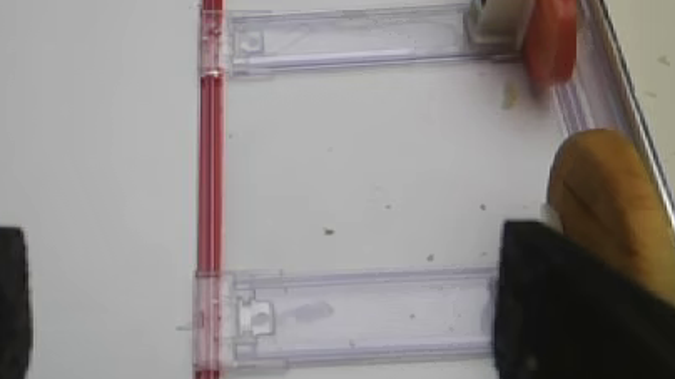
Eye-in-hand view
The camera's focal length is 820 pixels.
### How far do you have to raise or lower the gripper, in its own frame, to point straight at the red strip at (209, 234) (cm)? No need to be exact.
10 cm down

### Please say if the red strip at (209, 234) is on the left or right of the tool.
left

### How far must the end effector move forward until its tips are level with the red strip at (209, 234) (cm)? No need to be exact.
18 cm

